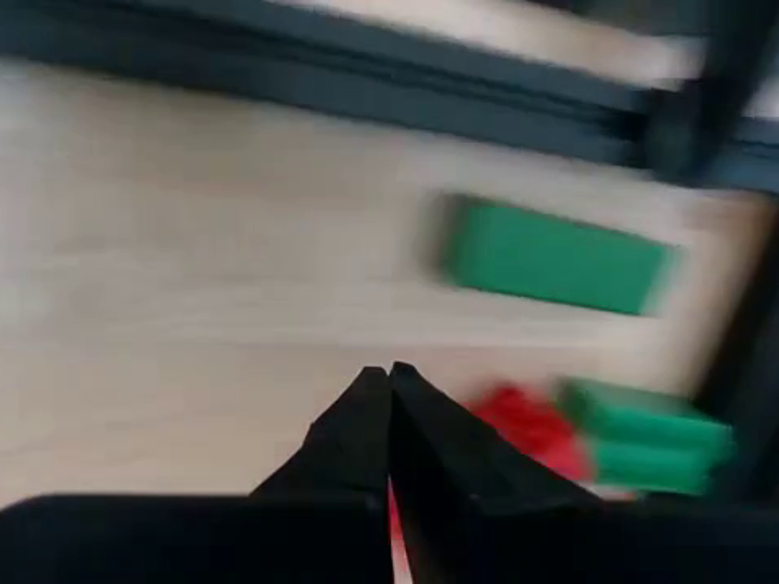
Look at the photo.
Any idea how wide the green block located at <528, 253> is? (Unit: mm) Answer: I'd put it at 23 mm.
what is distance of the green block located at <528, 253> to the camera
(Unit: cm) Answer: 14.5 cm from the camera.
